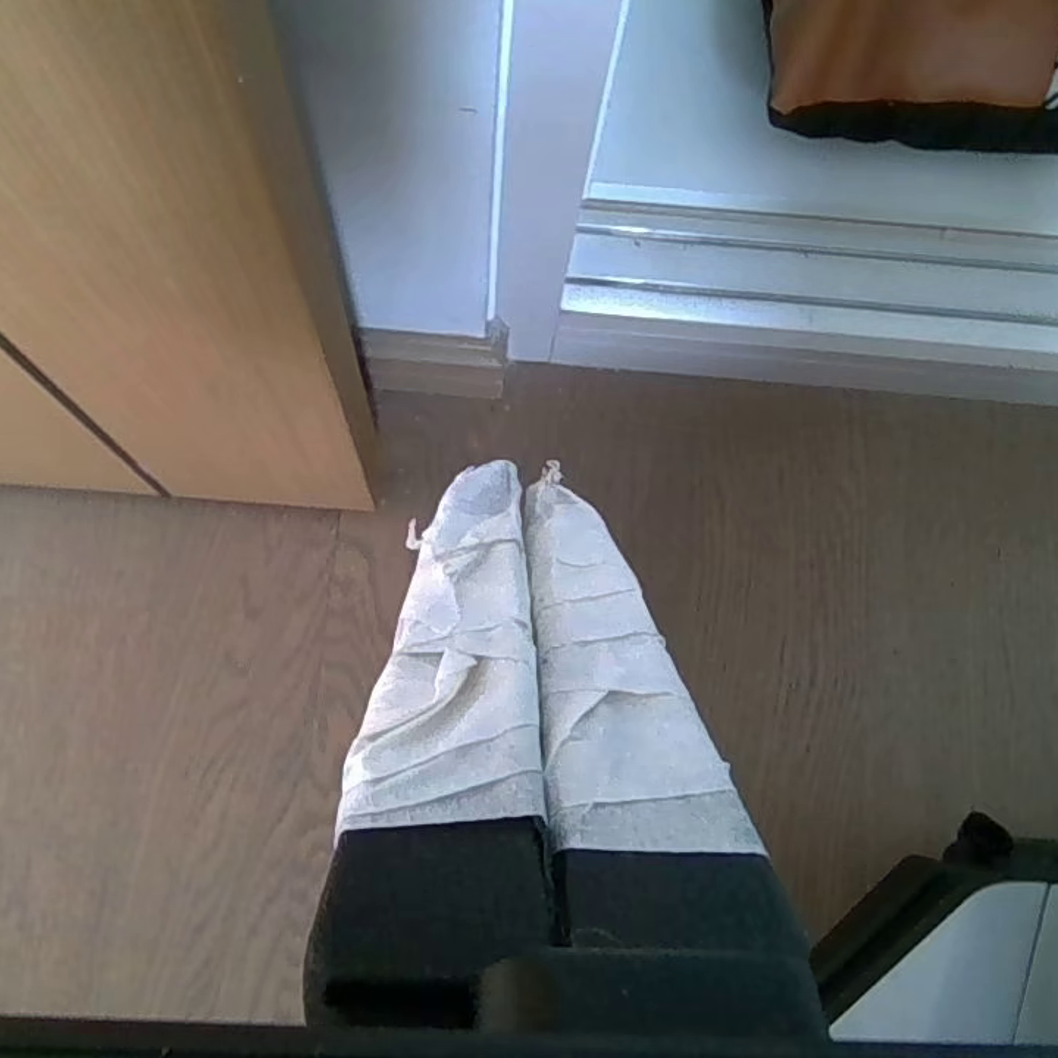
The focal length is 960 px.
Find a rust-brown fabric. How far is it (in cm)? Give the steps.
Location: (861, 49)
Edge pixels: (773, 55), (1055, 55)
Span in pixels = 1055 - 773 = 282 px
True span ≈ 17.3 cm
Depth = focal length × true span / span in pixels = 960 × 17.3 / 282 = 58.9 cm
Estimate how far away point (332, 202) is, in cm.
52.4
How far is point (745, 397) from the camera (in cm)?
72.5
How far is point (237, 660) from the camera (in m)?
0.684
